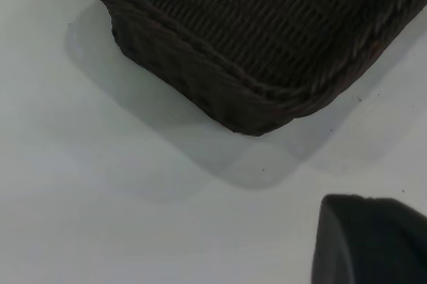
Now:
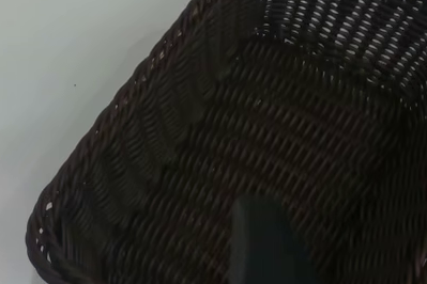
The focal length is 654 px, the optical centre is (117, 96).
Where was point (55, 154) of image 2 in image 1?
out of view
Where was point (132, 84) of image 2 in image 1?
out of view
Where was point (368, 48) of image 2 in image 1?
out of view
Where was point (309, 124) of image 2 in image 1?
out of view
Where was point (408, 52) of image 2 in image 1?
out of view
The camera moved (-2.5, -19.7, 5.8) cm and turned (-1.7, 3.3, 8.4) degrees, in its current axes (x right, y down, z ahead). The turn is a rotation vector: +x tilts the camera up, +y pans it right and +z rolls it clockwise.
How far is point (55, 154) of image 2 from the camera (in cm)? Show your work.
Same point in image 1: out of view, so can't triangulate
Depth: about 54.6 cm
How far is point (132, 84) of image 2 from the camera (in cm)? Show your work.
Same point in image 1: out of view, so can't triangulate
Depth: about 44.6 cm
